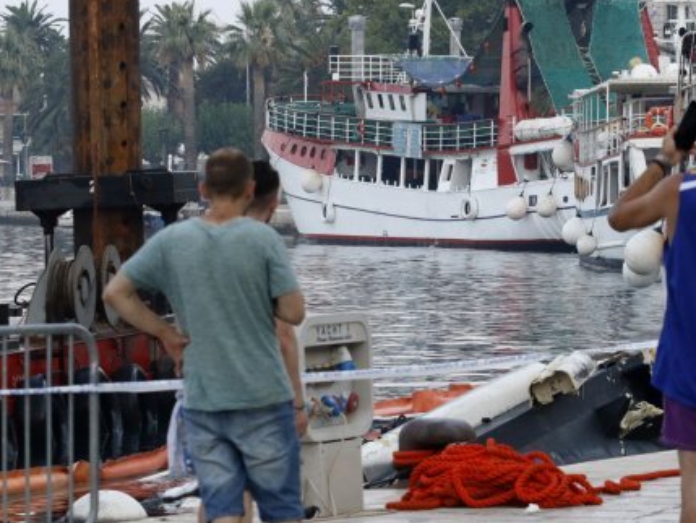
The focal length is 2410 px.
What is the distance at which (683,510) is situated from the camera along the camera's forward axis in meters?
8.11

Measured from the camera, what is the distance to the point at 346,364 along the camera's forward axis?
42.9 ft

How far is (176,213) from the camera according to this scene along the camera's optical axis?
59.0ft

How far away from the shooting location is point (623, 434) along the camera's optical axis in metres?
18.0

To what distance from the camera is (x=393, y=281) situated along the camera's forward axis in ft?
232

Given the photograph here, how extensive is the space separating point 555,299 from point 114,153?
143ft

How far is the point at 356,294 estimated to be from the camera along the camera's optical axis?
64620 mm

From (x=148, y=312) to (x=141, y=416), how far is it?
10700mm

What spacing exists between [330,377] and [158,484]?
3.73 metres

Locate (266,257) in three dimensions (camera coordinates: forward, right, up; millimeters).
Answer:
(8184, -275, 14)

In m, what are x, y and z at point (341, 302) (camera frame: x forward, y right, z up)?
(60.62, -0.16, -1.04)

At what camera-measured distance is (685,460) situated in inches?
315

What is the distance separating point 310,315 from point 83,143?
551 centimetres

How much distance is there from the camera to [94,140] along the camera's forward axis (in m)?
18.0

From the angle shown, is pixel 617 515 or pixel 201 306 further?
pixel 617 515

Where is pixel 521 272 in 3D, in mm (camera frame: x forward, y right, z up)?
(75699, 5446, -331)

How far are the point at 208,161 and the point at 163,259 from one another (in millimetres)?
369

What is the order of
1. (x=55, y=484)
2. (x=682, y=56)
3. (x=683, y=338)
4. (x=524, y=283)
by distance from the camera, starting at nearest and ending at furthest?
1. (x=683, y=338)
2. (x=55, y=484)
3. (x=682, y=56)
4. (x=524, y=283)

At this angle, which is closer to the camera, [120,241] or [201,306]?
[201,306]

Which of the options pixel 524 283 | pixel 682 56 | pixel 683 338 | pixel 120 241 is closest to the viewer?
pixel 683 338

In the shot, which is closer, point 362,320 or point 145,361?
point 362,320

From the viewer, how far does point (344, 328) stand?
13091 millimetres

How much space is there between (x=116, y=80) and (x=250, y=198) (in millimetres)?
9310
